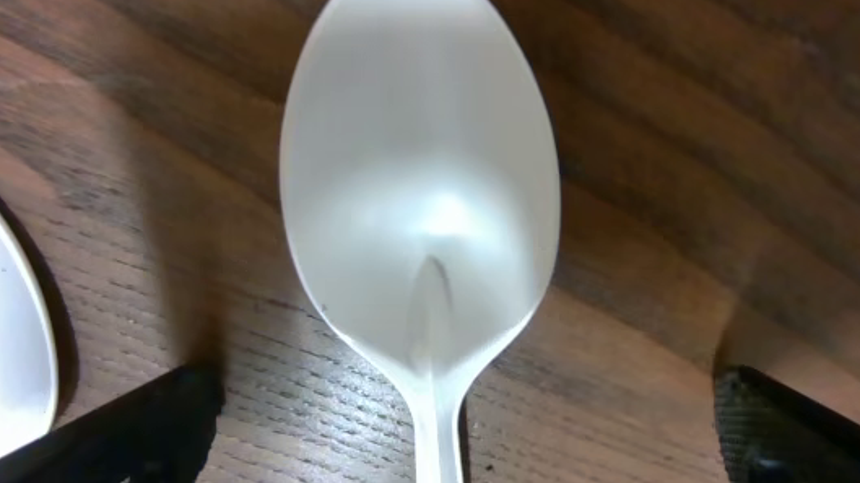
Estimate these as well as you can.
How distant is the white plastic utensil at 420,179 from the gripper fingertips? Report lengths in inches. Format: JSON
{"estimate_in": 1.7}
